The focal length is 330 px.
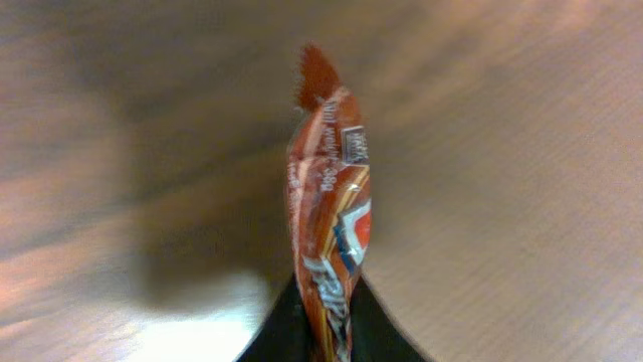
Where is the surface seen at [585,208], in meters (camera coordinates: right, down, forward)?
(0.139, 0.015, 0.168)

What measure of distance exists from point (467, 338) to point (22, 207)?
0.18 meters

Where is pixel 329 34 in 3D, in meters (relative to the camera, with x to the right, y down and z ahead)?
(0.004, -0.061, 0.137)

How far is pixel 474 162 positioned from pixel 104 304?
0.16 metres

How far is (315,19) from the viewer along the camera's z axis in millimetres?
135

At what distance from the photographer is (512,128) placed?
0.16 meters

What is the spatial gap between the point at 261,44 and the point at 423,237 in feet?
0.35

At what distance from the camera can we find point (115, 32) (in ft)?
0.38

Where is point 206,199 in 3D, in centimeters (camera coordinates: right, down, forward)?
(-4.2, 0.8, 12.3)

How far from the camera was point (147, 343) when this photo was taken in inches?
4.59

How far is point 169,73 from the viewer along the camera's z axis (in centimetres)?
12.1

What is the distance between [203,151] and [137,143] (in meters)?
0.02

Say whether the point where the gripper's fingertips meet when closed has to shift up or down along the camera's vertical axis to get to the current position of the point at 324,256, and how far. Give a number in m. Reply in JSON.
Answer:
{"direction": "up", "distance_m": 0.017}

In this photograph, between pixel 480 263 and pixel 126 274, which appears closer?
pixel 126 274

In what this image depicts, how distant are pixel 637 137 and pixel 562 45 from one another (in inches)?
2.70

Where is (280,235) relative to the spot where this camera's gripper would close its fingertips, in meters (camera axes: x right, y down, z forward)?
(-0.015, -0.013, 0.035)

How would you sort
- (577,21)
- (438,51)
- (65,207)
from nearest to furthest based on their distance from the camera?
1. (65,207)
2. (438,51)
3. (577,21)

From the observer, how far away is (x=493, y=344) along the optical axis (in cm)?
15.2

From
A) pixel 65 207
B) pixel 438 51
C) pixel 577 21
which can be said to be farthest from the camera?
pixel 577 21

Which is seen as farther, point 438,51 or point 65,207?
point 438,51

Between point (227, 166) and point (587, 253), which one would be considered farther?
point (587, 253)

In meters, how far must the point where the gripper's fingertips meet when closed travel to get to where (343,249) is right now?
0.03

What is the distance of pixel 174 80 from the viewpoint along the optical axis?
0.399 feet

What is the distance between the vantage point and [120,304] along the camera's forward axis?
0.12m

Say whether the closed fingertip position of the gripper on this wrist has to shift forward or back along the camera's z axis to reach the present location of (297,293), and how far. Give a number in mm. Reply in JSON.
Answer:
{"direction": "back", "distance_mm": 17}

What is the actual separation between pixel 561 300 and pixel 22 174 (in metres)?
0.24

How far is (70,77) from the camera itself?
11.3 centimetres
